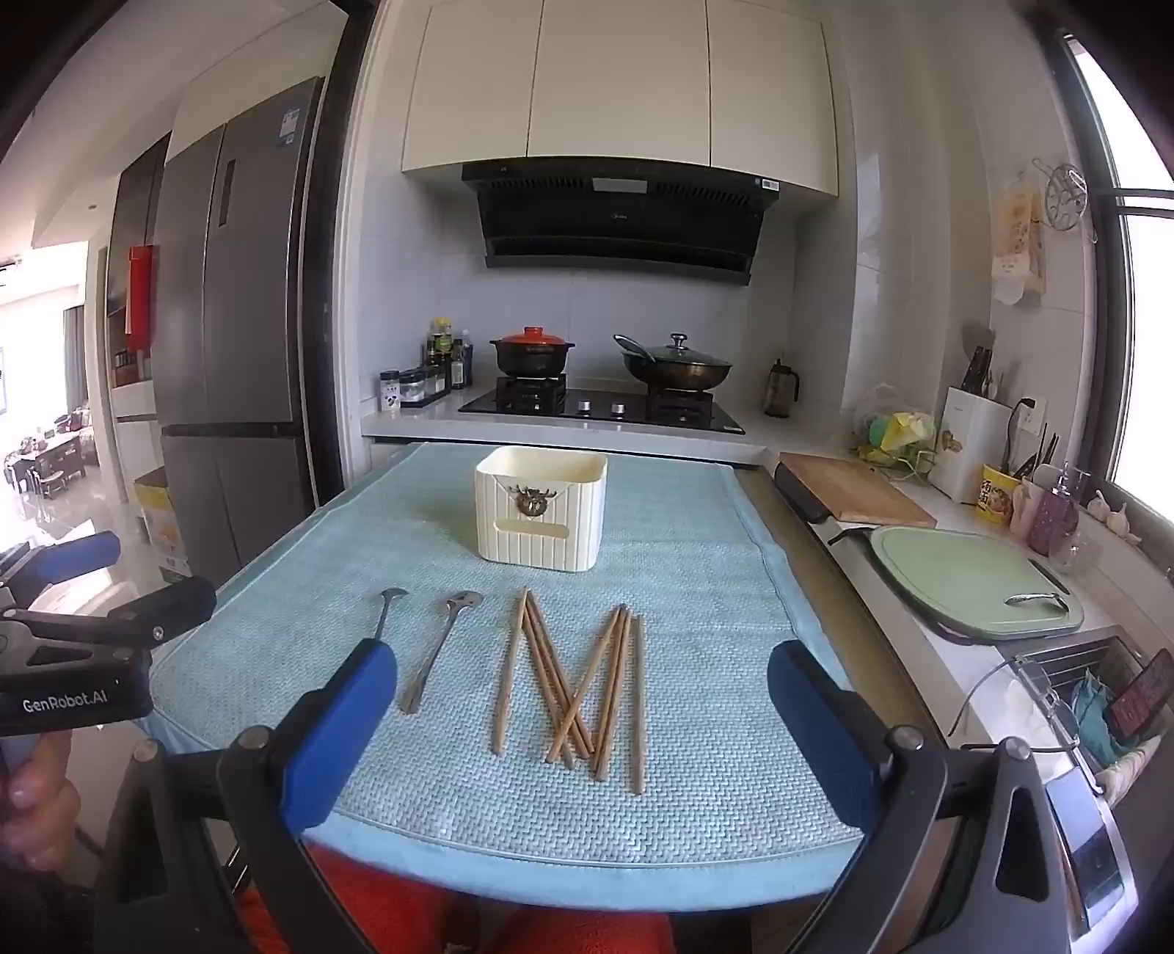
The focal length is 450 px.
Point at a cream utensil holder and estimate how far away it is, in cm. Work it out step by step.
Pixel: (540, 498)
Edges: (475, 503), (602, 513)
Apparent size = √((602 − 475)² + (513 − 503)²) = 127 px
True size ≈ 16.1 cm
Depth = focal length × true size / apparent size = 450 × 16.1 / 127 = 57.0 cm
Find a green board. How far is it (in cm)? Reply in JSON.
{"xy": [960, 577], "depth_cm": 43.4}
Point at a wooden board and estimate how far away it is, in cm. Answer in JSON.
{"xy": [858, 494], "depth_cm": 68.1}
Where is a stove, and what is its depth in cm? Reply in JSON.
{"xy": [515, 395], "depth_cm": 125.9}
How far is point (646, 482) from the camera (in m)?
0.897
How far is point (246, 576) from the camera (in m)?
0.498
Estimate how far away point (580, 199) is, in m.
1.127
